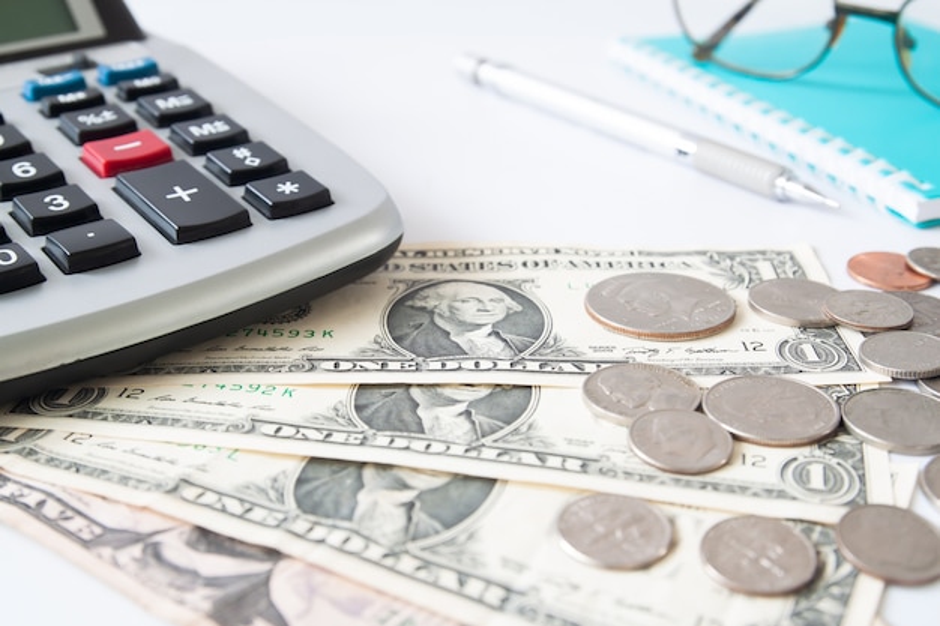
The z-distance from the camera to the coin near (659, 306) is 33.0 centimeters.
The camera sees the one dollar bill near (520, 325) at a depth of 32.7 centimeters.
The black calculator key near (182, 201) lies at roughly 32.0 centimeters from the camera.
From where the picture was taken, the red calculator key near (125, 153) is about 33.9 centimeters away.
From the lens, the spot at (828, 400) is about 29.8 centimeters away.
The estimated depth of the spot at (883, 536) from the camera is 26.8 centimeters.
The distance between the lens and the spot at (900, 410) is 29.6 centimeters.
